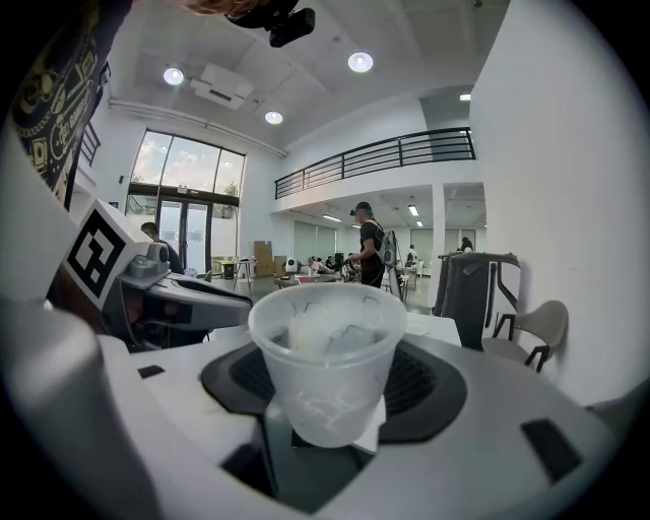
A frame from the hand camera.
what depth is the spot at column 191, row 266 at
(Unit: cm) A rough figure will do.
385 cm

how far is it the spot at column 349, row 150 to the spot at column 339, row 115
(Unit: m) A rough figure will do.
1.41 m

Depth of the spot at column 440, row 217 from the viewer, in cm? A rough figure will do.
243 cm

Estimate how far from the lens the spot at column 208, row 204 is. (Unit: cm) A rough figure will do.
407 cm

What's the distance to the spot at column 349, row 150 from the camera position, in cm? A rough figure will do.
362 cm

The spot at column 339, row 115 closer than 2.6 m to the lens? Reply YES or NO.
NO

